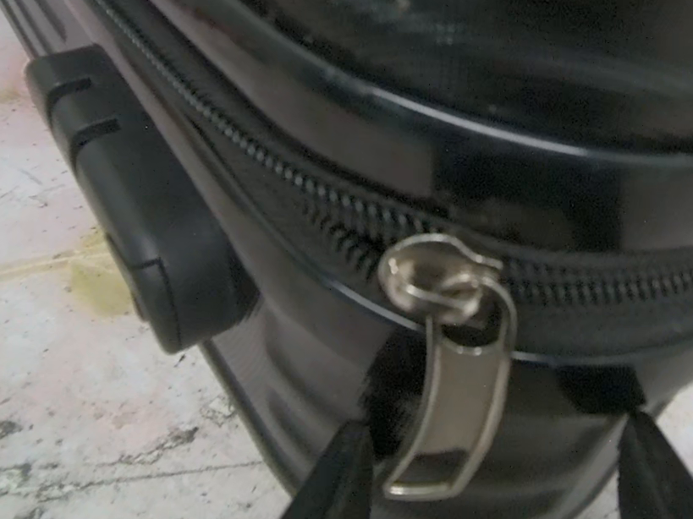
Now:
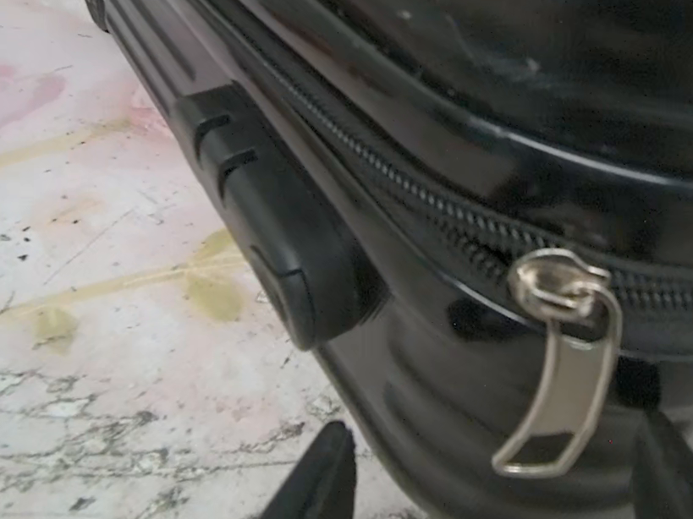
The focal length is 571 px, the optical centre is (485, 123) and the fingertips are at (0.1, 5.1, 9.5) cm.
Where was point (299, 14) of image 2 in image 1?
out of view
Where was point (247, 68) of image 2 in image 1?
[103, 21]
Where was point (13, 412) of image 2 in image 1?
out of view
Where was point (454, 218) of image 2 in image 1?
[316, 197]
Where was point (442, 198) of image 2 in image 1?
[301, 172]
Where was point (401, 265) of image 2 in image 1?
[266, 255]
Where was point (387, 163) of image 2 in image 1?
[239, 130]
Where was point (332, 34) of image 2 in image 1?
out of view
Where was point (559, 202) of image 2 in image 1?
[440, 177]
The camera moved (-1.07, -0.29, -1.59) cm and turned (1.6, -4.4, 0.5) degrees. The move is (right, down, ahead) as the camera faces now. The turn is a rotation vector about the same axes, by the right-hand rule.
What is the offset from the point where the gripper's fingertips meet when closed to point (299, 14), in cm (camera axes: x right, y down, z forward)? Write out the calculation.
Same point in image 1: out of view, so can't triangulate
Depth ≈ 10.2 cm
Right of the camera = (x - centre x) · depth / focal length = (299 - 485) · 10.2 / 571 = -3.3 cm
Down from the camera = (y - centre y) · depth / focal length = (14 - 123) · 10.2 / 571 = -1.9 cm
Offset = (right, down, depth) - fingertips = (-3.3, -1.9, 10.2) - (0.1, 5.1, 9.5) = (-3.4, -7.0, 0.7) cm
Would closing now pinch that exact spot? no
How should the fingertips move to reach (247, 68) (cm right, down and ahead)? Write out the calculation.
Same point in image 1: (103, 21)
Lens distortion: small
Without the rotation = (103, 21) rotated by (-1.6, 4.4, -0.5) degrees = (164, 45)
Disparity in x = 164 - 247 = -83 px
Pixels from centre = 164 - 485 = -321 px
Depth = (focal length · move right - pixels from centre · move ahead) / disparity = (571 · (-1.07) - (-321) · (-1.59)) / (-83) = (-610.97 - 510.39) / (-83) = -1121.36 / (-83) = 13.5 cm
Right of the camera = (x - centre x) · depth / focal length = (247 - 485) · 13.5 / 571 = -5.6 cm
Down from the camera = (y - centre y) · depth / focal length = (68 - 123) · 13.5 / 571 = -1.3 cm
Offset = (right, down, depth) - fingertips = (-5.6, -1.3, 13.5) - (0.1, 5.1, 9.5) = (-5.7, -6.4, 4.0) cm
Would closing now pinch that exact spot? no
